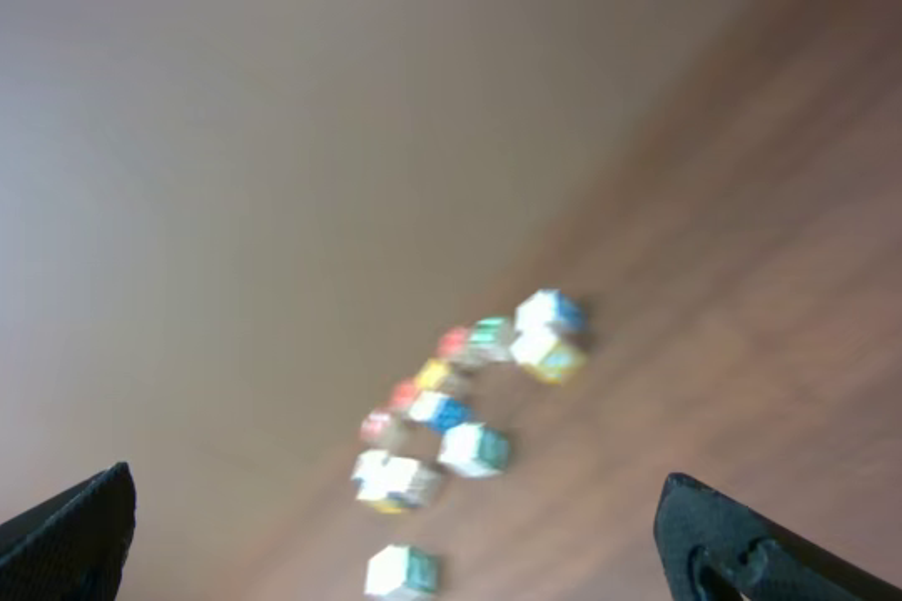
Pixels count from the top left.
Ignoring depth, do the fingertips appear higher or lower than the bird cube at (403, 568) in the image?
Higher.
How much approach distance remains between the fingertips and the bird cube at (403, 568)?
~20.8 centimeters.
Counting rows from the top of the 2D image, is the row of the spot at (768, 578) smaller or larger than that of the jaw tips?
Larger.
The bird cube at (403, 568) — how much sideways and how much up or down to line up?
Right: 0.4 centimeters and down: 27.5 centimeters.
